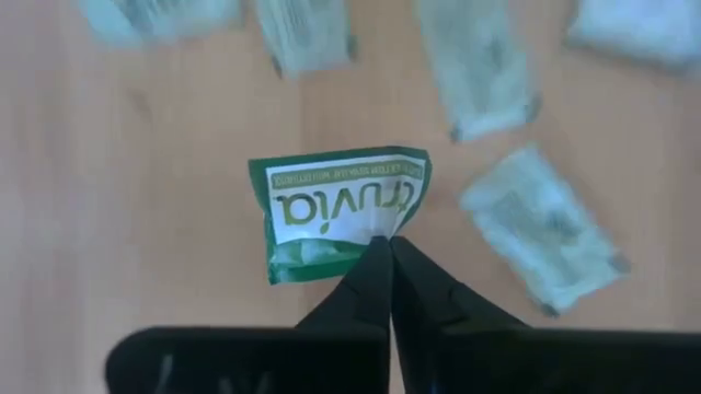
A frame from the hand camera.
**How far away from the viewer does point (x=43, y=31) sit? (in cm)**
13.6 centimeters.

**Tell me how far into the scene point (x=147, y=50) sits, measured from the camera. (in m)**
0.136 meters.

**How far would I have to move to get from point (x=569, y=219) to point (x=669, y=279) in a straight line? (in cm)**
4.8 centimeters.

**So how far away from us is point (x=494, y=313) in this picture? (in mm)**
60 millimeters.

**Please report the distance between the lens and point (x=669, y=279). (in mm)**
139 millimeters.

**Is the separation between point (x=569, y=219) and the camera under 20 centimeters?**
Yes.

